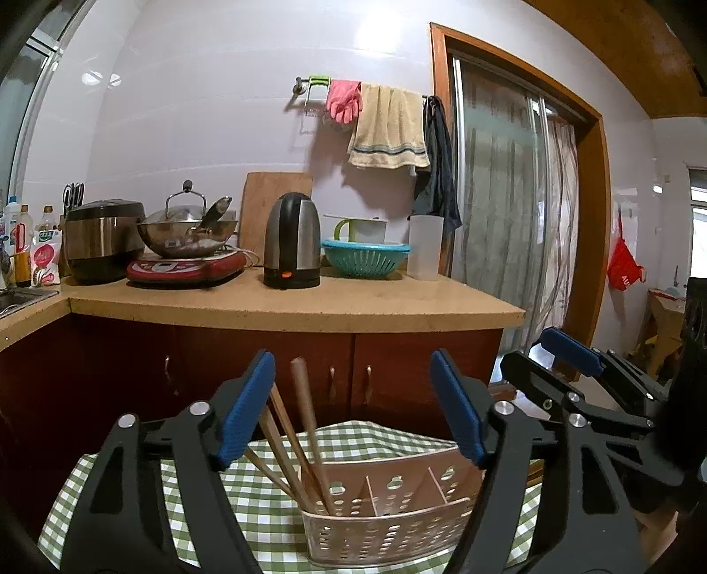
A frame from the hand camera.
pixel [435, 235] camera depth - 0.848 meters
how much farther pixel [514, 170] is than pixel [168, 268] - 0.810 meters
direct distance pixel [350, 69]–pixel [506, 136] - 1.041 meters
